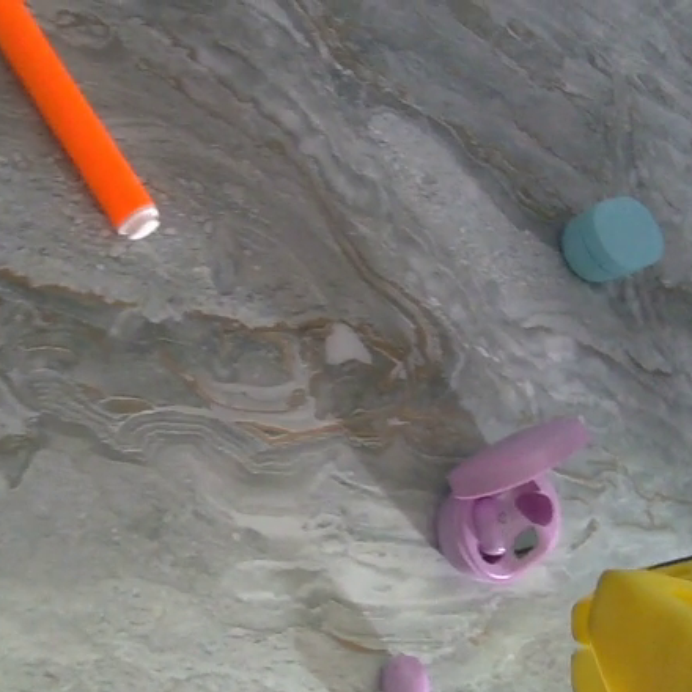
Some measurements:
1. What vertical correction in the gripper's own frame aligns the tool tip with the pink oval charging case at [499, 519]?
0.078 meters down
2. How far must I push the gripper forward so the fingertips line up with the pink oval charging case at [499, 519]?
0.120 meters
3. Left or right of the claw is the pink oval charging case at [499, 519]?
right
